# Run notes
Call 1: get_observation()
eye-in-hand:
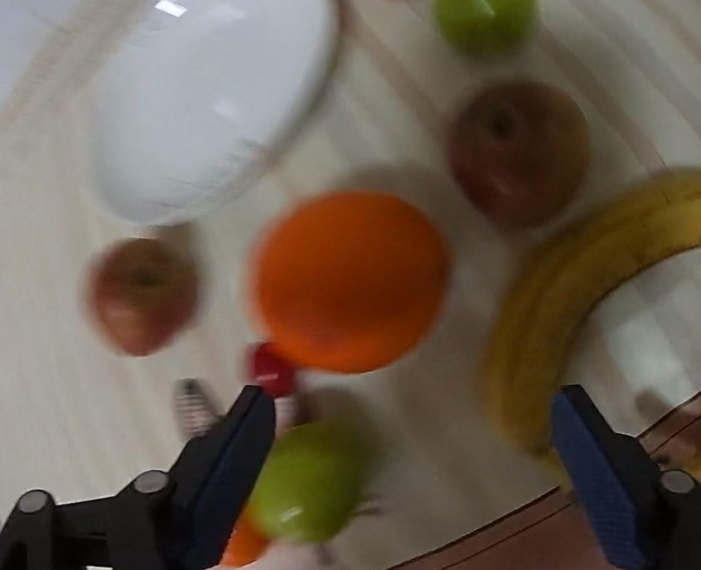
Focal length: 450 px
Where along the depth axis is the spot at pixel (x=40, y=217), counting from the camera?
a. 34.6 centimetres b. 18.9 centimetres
a
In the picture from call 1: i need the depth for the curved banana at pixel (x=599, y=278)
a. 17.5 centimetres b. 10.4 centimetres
a
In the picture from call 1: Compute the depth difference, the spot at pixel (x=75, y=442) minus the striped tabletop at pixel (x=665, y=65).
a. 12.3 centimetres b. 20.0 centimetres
a
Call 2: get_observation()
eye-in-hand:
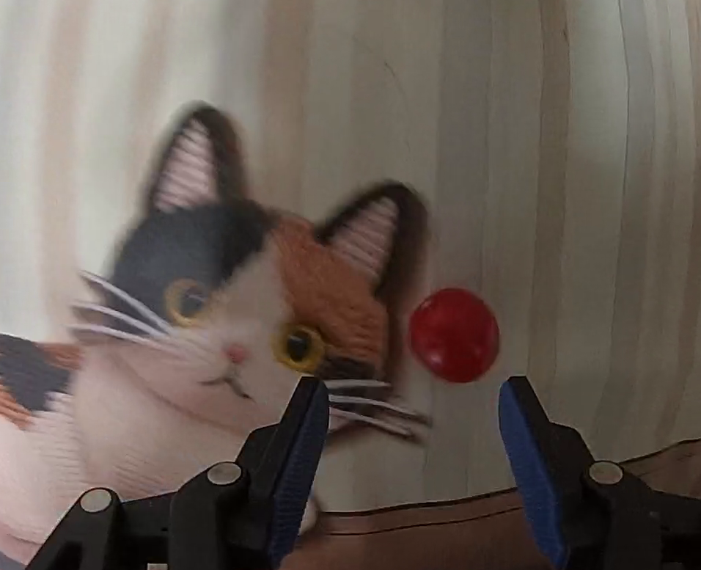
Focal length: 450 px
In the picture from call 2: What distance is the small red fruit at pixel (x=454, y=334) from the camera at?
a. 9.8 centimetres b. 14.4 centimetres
b
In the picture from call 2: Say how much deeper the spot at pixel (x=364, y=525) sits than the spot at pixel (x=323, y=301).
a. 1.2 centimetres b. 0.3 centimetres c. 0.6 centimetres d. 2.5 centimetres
d
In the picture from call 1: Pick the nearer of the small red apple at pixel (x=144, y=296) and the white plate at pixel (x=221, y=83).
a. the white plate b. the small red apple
b
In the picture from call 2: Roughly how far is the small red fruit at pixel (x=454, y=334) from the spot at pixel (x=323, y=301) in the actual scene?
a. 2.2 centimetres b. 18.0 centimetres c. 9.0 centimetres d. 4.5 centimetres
d
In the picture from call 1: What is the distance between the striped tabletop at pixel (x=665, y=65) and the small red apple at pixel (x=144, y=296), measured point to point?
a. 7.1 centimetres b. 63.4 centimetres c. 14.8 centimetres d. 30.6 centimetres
d
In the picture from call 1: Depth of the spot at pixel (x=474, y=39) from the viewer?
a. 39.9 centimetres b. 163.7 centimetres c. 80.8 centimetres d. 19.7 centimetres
d
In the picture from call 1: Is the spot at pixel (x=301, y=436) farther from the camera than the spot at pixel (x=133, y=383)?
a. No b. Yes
a
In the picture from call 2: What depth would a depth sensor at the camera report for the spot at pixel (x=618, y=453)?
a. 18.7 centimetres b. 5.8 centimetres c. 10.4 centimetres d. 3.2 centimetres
a
